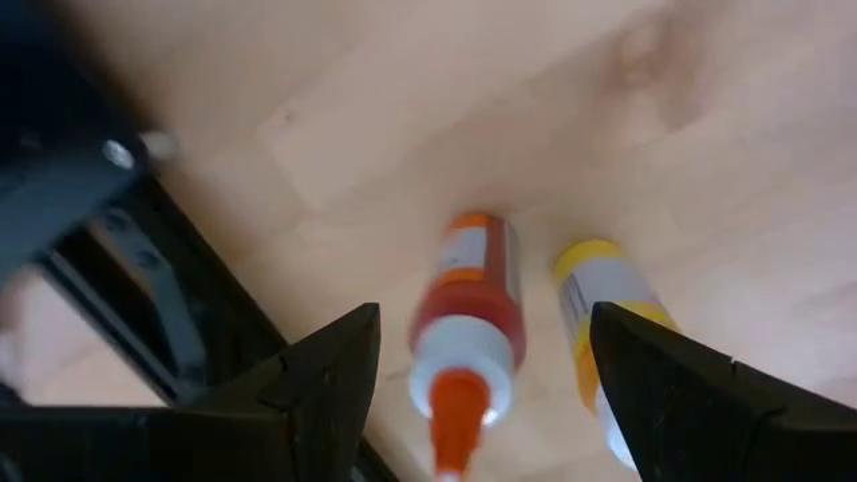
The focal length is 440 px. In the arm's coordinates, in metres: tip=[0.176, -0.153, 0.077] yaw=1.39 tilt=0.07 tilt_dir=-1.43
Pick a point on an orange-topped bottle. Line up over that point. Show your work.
Orange-topped bottle: pixel (465, 335)
Spot straight below the gripper: (471, 300)
Gap right in the picture ~ -0.001 m
Gap up in the picture ~ -0.003 m
Picture right, in the arm's axes = (cos(yaw), sin(yaw)) = (cos(1.39), sin(1.39)) = (0.180, 0.984)
Picture up, in the arm's axes = (-sin(yaw), cos(yaw)) = (-0.984, 0.180)
Move = gap right * picture right + gap up * picture up = -0.001 * (0.180, 0.984) + (-0.003) * (-0.984, 0.180) = (0.003, -0.002) m
Target = tip + move = (0.176, -0.153) + (0.003, -0.002) = (0.179, -0.155) m
Length of the move = sqrt(0.003**2 + (-0.002)**2) = 0.004 m
Already lined up (within 0.02 m)? 0.004 < 0.02, so yes
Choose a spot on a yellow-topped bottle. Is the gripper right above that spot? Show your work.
Yellow-topped bottle: pixel (609, 277)
Spot straight below the gripper: (471, 300)
Gap right in the picture ~ 0.052 m
Gap up in the picture ~ -0.011 m (measured in the arm's xy plane; from this camera angle, the point appears above the landing spot)
Picture right, in the arm's axes = (cos(yaw), sin(yaw)) = (cos(1.39), sin(1.39)) = (0.180, 0.984)
Picture up, in the arm's axes = (-sin(yaw), cos(yaw)) = (-0.984, 0.180)
Move = gap right * picture right + gap up * picture up = 0.052 * (0.180, 0.984) + (-0.011) * (-0.984, 0.180) = (0.020, 0.049) m
Target = tip + move = (0.176, -0.153) + (0.020, 0.049) = (0.196, -0.104) m
Length of the move = sqrt(0.020**2 + 0.049**2) = 0.053 m
Lined up (within 0.02 m)? 0.053 >= 0.02, so no
